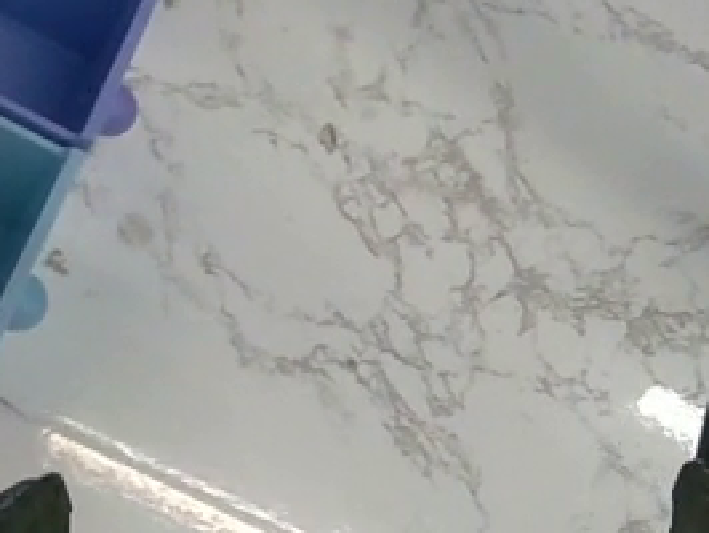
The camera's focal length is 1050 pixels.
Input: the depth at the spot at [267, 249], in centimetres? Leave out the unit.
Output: 41.6
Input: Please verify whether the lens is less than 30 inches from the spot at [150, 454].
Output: yes
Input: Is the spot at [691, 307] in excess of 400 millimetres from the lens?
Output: yes
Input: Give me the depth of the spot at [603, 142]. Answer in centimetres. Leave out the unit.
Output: 51.9
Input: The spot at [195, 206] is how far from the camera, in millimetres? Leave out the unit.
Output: 407
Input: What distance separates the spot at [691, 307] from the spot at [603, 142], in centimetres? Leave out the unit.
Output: 9.3
